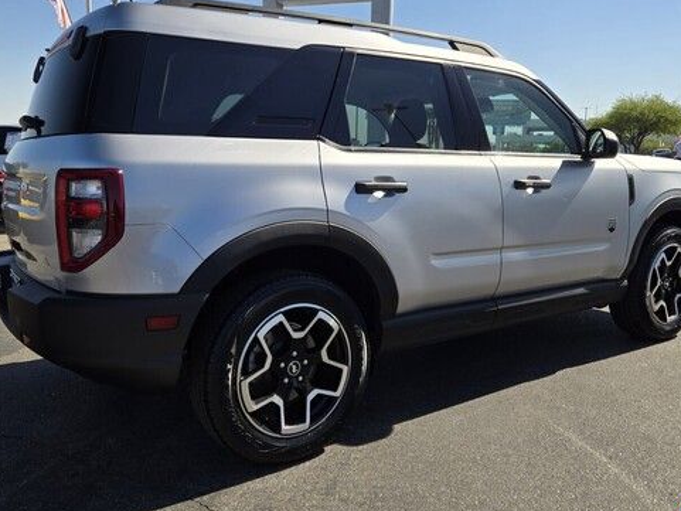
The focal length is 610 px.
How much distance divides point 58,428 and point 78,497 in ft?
2.23

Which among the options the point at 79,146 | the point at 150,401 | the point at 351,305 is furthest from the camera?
the point at 150,401

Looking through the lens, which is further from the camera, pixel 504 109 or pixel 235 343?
pixel 504 109

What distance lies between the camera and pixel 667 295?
174 inches

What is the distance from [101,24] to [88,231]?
2.85 feet

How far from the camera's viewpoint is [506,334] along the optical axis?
464cm

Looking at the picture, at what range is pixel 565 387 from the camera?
11.9 ft

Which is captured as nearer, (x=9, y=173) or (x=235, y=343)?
(x=235, y=343)

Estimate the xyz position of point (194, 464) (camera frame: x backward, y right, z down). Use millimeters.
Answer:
(-2746, -647, 926)

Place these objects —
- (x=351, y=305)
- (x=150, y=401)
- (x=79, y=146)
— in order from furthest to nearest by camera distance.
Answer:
(x=150, y=401)
(x=351, y=305)
(x=79, y=146)

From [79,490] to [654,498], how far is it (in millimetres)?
2334

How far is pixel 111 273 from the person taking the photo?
2.30 m

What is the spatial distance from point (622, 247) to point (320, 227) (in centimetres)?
235

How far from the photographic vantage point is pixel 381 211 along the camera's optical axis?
112 inches

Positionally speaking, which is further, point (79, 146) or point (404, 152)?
point (404, 152)

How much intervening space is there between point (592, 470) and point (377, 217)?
1.46 meters

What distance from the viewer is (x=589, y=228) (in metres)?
3.77

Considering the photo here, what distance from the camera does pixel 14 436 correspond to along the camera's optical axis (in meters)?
2.97

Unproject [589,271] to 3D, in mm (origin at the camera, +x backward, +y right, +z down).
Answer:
(-3868, 1572, 95)

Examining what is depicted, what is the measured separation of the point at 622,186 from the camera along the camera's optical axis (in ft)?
13.0

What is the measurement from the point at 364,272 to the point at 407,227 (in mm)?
306

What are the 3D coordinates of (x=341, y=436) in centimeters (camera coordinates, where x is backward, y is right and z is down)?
(-303, 1, 88)

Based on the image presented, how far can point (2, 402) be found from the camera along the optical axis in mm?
3346
